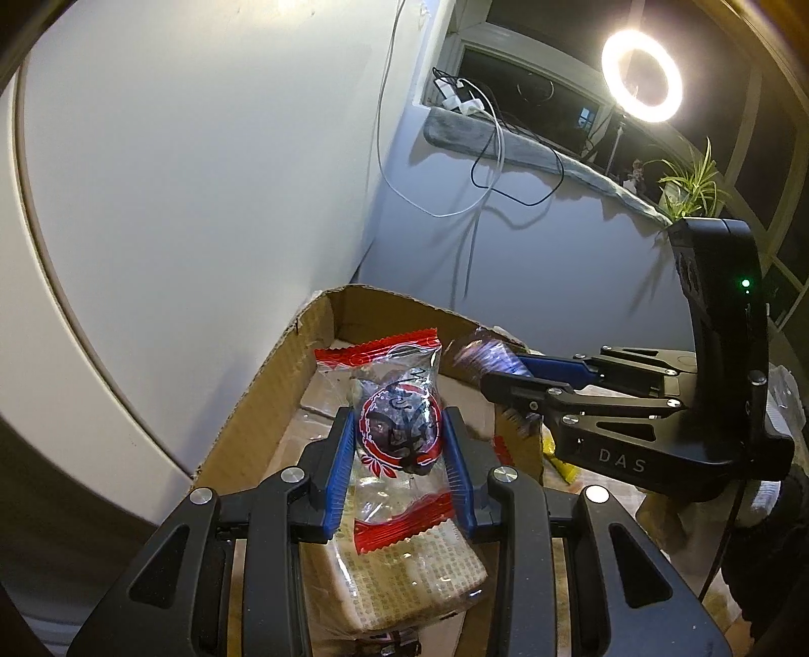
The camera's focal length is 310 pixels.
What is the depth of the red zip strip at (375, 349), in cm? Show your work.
Actual span ≈ 5.5 cm
Opposite edges: (317, 361), (438, 338)
Span in the image = √((438 − 317)² + (361 − 338)²) = 123 px
Distance = focal length × actual span / span in the image = 310 × 5.5 / 123 = 13.9 cm
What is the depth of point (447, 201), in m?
0.619
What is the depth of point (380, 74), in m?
0.276
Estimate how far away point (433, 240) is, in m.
0.686
